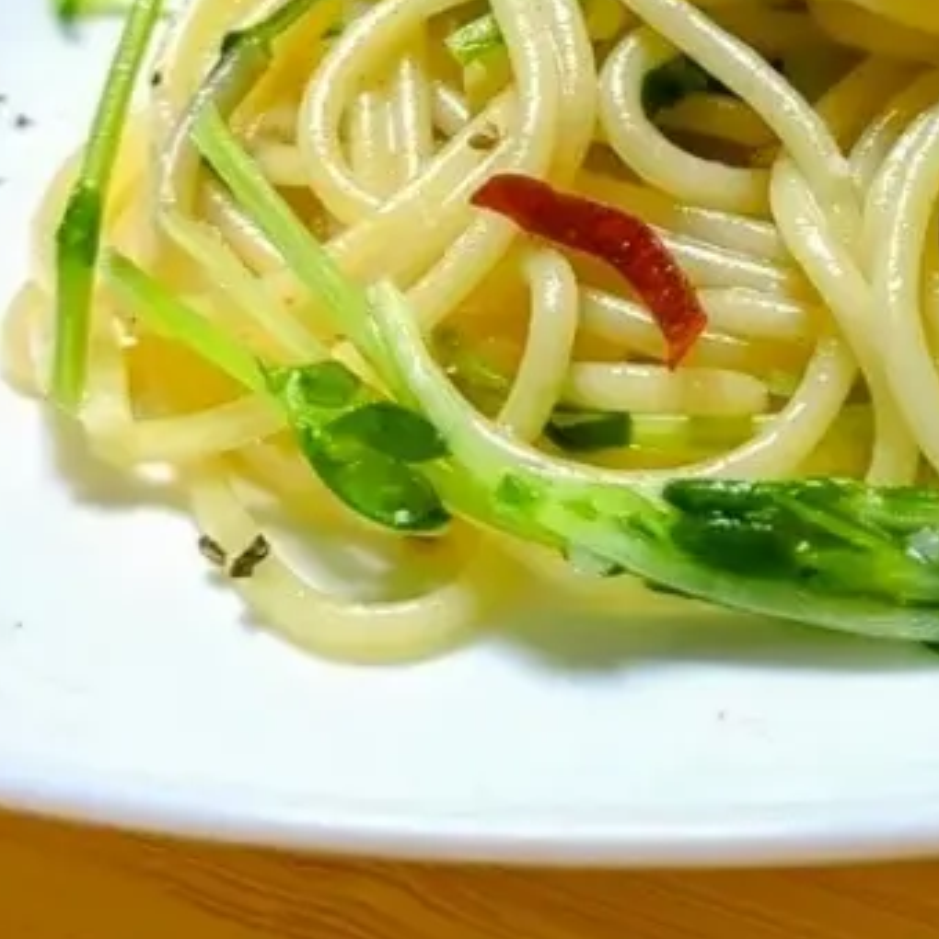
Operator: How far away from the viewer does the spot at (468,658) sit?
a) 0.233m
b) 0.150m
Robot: a)
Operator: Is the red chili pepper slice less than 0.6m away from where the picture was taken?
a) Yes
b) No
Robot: a)
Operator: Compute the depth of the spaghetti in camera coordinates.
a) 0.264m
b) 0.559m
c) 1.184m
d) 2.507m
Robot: a)
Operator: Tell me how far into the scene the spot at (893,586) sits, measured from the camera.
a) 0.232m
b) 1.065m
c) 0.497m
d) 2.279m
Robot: a)
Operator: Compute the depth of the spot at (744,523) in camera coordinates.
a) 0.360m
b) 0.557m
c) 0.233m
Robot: c)
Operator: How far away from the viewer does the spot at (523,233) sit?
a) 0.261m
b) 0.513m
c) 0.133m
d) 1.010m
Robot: a)
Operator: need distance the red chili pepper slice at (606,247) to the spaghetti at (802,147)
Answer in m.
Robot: 0.013m
